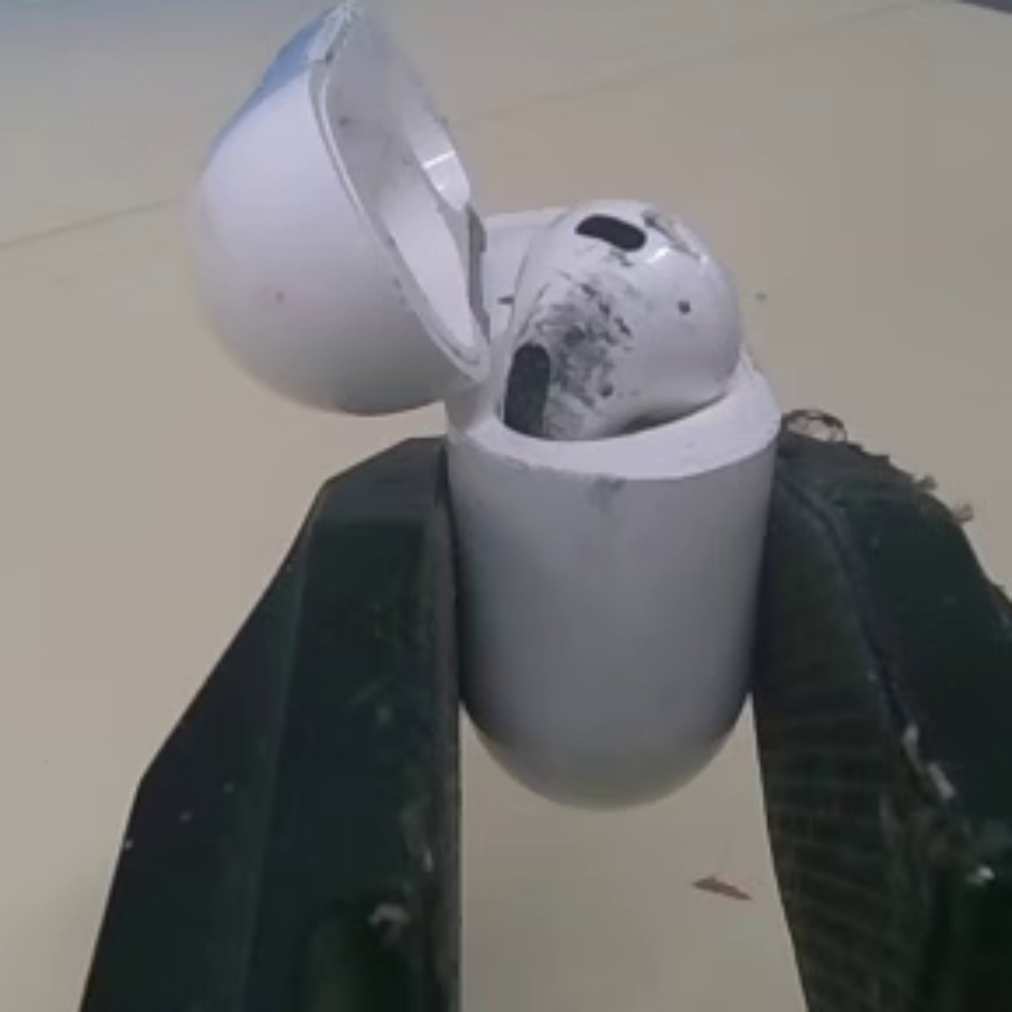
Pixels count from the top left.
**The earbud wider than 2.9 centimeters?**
Nope

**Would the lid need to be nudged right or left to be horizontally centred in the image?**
right

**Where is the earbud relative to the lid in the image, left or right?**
right

